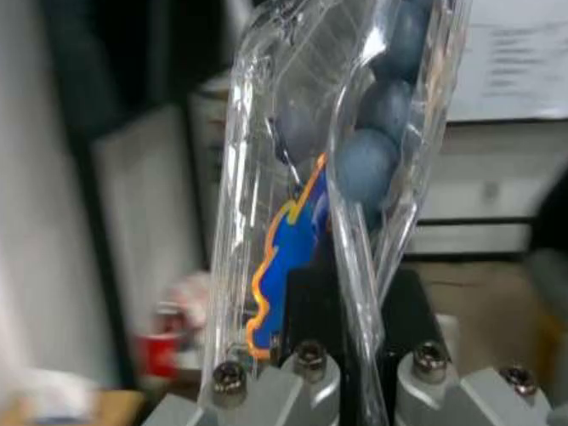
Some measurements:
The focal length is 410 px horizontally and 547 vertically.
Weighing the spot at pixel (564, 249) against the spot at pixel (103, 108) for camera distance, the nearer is the spot at pixel (103, 108).
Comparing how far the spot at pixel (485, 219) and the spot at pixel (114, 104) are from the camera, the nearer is the spot at pixel (114, 104).
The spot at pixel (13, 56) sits 702 millimeters from the camera.
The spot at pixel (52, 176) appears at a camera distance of 778 millimeters.
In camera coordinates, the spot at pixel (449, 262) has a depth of 2688 millimeters.
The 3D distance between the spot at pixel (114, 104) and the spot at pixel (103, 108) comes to 19 millimeters.
